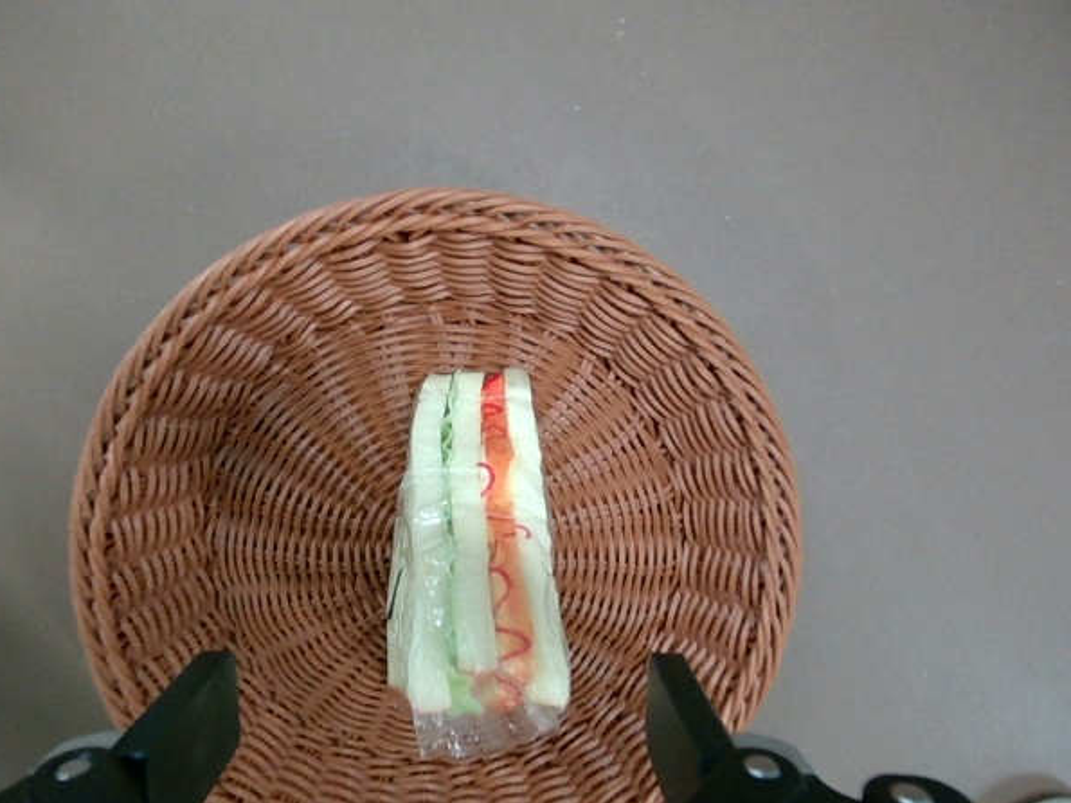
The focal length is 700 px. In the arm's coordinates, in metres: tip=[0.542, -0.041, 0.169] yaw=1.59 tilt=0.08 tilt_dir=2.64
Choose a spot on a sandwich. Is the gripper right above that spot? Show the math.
Sandwich: at (474, 559)
Where the gripper would land: (453, 579)
Gap right in the image ≈ 0.006 m
Gap up in the image ≈ 0.006 m
Image right, in the arm's axes = (cos(yaw), sin(yaw)) = (cos(1.59), sin(1.59)) = (-0.019, 1.000)
Image up, in the arm's axes = (-sin(yaw), cos(yaw)) = (-1.000, -0.019)
Move = gap right × image right + gap up × image up = 0.006 × (-0.019, 1.000) + 0.006 × (-1.000, -0.019) = (-0.006, 0.006) m
Target = tip + move = (0.542, -0.041) + (-0.006, 0.006) = (0.536, -0.035) m
Distance to move = √((-0.006)² + 0.006²) = 0.008 m
Lined up (within 0.02 m)? 0.008 < 0.02, so yes
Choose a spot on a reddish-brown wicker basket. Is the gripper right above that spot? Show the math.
Reddish-brown wicker basket: at (243, 451)
Where the gripper would land: (453, 579)
Gap right in the image ≈ -0.096 m
Gap up in the image ≈ 0.035 m
Image right, in the arm's axes = (cos(yaw), sin(yaw)) = (cos(1.59), sin(1.59)) = (-0.019, 1.000)
Image up, in the arm's axes = (-sin(yaw), cos(yaw)) = (-1.000, -0.019)
Move = gap right × image right + gap up × image up = -0.096 × (-0.019, 1.000) + 0.035 × (-1.000, -0.019) = (-0.033, -0.097) m
Target = tip + move = (0.542, -0.041) + (-0.033, -0.097) = (0.509, -0.138) m
Distance to move = √((-0.033)² + (-0.097)²) = 0.102 m
Lined up (within 0.02 m)? 0.102 ≥ 0.02, so no
